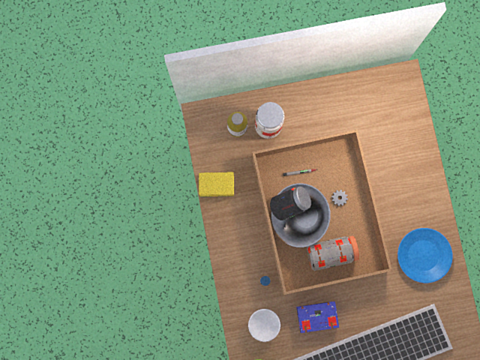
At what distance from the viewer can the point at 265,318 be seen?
2145 mm

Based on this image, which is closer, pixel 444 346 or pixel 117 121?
pixel 444 346

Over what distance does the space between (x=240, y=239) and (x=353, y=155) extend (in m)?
0.403

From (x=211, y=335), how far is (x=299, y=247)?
0.909m

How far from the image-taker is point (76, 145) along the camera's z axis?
3041 mm

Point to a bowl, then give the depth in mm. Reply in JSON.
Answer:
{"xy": [264, 325], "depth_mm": 2142}

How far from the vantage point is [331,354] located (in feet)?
6.952

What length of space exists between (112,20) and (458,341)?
6.036ft

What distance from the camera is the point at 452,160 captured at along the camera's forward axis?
9.961ft

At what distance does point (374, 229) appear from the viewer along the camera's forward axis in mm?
2179

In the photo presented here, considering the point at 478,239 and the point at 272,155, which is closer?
the point at 272,155

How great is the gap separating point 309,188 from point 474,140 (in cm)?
118.3

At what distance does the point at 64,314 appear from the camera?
9.678 ft

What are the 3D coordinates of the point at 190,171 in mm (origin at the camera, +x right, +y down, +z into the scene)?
(-195, -34, 3027)

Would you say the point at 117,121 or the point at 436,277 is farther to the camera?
the point at 117,121

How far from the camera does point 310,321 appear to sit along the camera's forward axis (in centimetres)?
211.6

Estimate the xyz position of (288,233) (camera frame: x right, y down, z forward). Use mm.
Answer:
(136, 150, 2166)

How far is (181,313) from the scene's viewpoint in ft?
9.685

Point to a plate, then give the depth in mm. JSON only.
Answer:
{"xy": [424, 255], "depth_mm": 2170}
